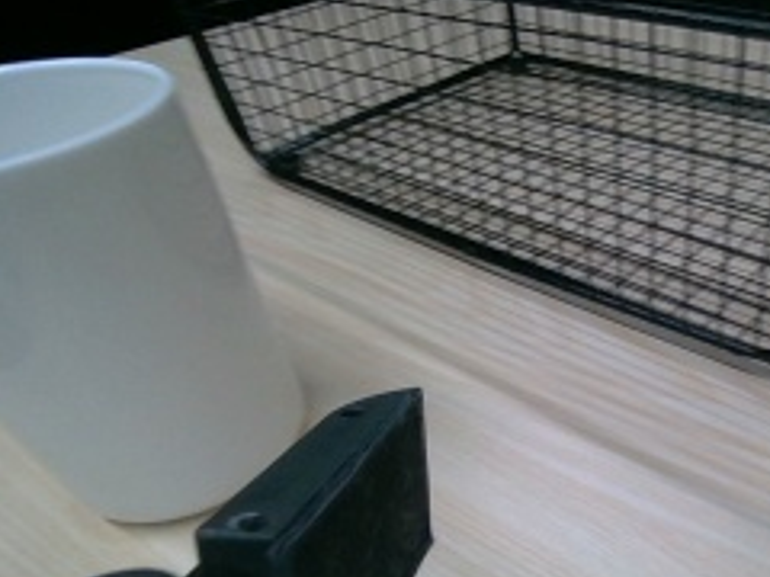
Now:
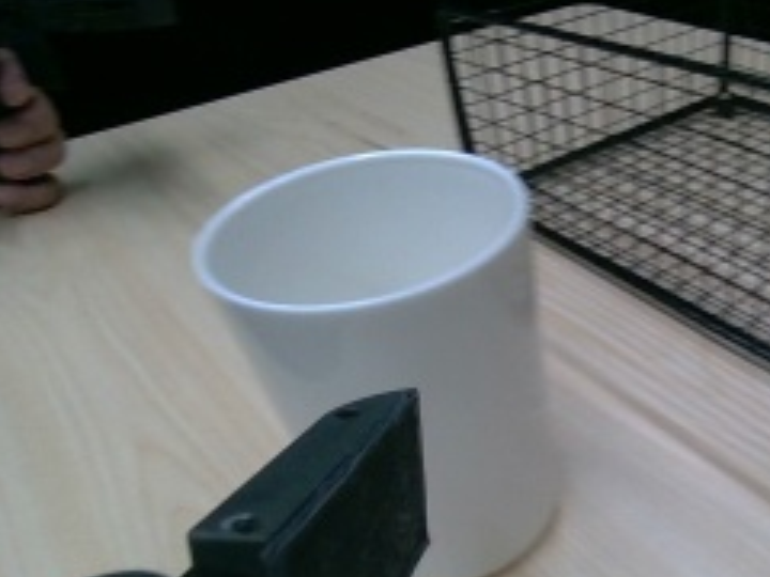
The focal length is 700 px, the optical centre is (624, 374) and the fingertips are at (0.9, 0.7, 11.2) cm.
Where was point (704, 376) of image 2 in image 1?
[468, 300]
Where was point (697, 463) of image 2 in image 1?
[454, 376]
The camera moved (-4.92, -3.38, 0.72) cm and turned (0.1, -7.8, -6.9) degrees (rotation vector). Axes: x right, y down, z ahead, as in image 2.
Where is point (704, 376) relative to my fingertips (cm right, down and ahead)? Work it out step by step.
Match in image 1: (468, 300)
Lens distortion: small
Corrected for the turn = (468, 300) rotated by (-0.1, 7.8, 6.9) degrees = (575, 291)
Disparity in x = 575 − 704 = -129 px
Pixels from centre = 575 − 624 = -49 px
Depth = (focal length × move right − pixels from centre × move ahead) / disparity = (700 × (-4.92) − (-49) × 0.72) / (-129) = (-3444 − (-35.28)) / (-129) = -3408.72 / (-129) = 26.4 cm
Right of the camera = (x − centre x) × depth / focal length = (704 − 624) × 26.4 / 700 = 3.0 cm
Down from the camera = (y − centre y) × depth / focal length = (376 − 374) × 26.4 / 700 = 0.1 cm
Offset = (right, down, depth) − fingertips = (3.0, 0.1, 26.4) − (0.9, 0.7, 11.2) = (2.1, -0.6, 15.2) cm
Between the fingers? no
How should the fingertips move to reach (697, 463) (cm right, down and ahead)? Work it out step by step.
Match in image 1: (454, 376)
Lens distortion: small
Corrected for the turn = (454, 376) rotated by (-0.1, 7.8, 6.9) degrees = (553, 363)
Disparity in x = 553 − 697 = -144 px
Pixels from centre = 553 − 624 = -71 px
Depth = (focal length × move right − pixels from centre × move ahead) / disparity = (700 × (-4.92) − (-71) × 0.72) / (-144) = (-3444 − (-51.12)) / (-144) = -3392.88 / (-144) = 23.6 cm
Right of the camera = (x − centre x) × depth / focal length = (697 − 624) × 23.6 / 700 = 2.5 cm
Down from the camera = (y − centre y) × depth / focal length = (463 − 374) × 23.6 / 700 = 3.0 cm
Offset = (right, down, depth) − fingertips = (2.5, 3.0, 23.6) − (0.9, 0.7, 11.2) = (1.6, 2.3, 12.4) cm
Between the fingers? no
